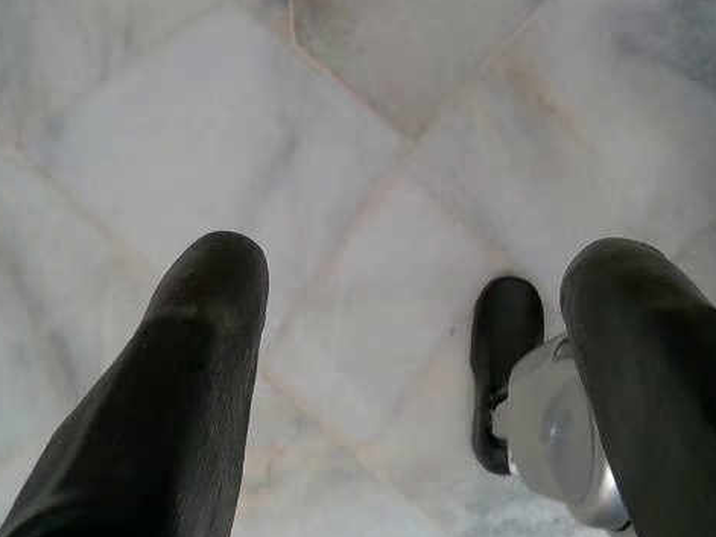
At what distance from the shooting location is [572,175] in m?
0.630

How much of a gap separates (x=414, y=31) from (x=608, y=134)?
0.756ft

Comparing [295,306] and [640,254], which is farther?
[295,306]

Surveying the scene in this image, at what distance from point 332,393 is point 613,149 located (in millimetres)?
387

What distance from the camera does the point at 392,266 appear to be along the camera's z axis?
650 millimetres

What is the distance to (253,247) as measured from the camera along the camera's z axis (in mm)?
104

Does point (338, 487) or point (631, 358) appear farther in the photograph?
point (338, 487)

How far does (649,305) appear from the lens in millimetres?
79

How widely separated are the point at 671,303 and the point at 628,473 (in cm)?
2.4

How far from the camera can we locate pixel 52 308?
27.61 inches

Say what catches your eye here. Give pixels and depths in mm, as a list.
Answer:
- floor (383,54): 651 mm

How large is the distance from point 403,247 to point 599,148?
0.743 ft

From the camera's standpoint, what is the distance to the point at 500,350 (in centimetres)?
59.5

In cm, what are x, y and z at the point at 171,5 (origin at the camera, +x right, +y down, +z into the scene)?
(-20.9, -29.4, 68.2)

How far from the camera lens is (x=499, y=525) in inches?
25.20

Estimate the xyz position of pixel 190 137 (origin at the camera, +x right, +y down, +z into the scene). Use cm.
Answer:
(-18.4, -14.5, 67.9)

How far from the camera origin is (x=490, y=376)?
0.595 m

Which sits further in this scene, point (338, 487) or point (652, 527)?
point (338, 487)
